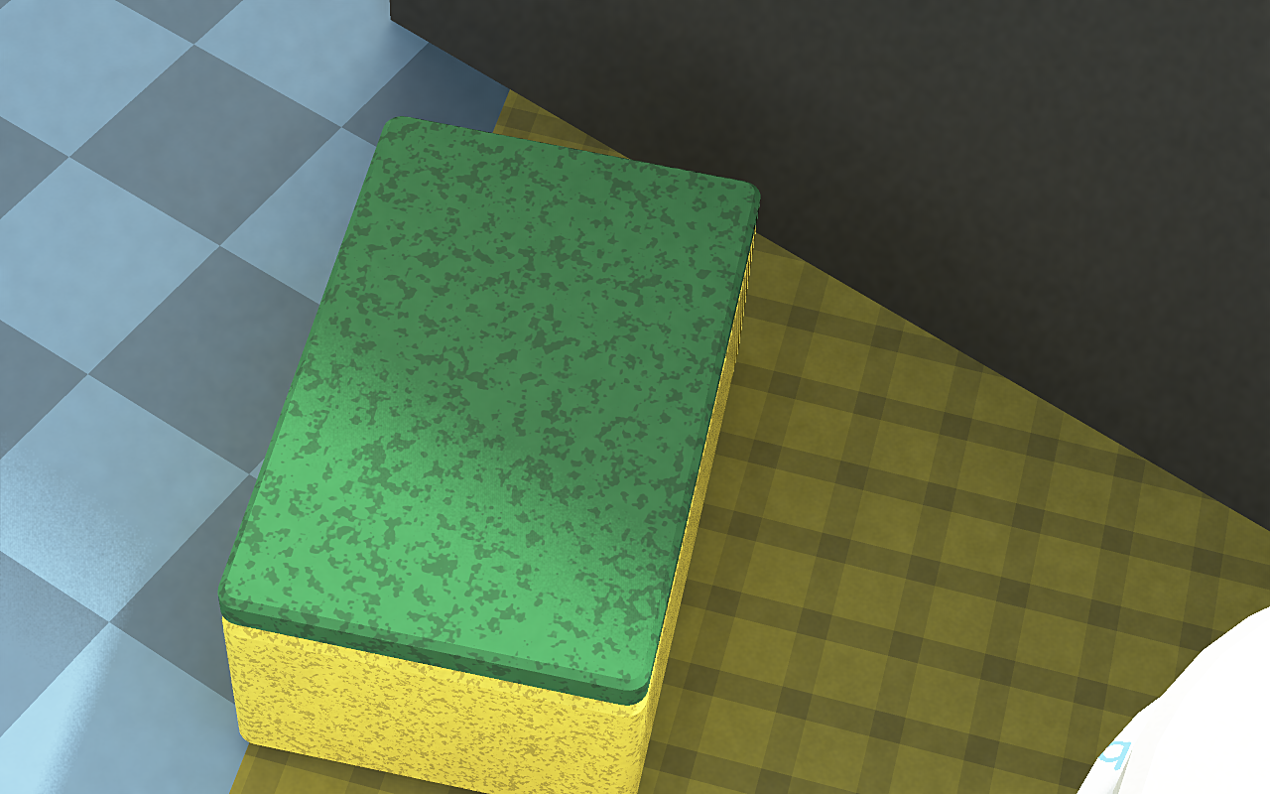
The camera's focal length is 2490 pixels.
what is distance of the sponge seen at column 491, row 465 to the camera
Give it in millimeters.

approximately 337 mm

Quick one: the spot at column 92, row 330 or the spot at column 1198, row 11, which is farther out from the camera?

the spot at column 92, row 330

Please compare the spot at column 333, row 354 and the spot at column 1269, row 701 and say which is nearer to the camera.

the spot at column 1269, row 701

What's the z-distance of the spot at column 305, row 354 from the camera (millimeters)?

approximately 347 mm

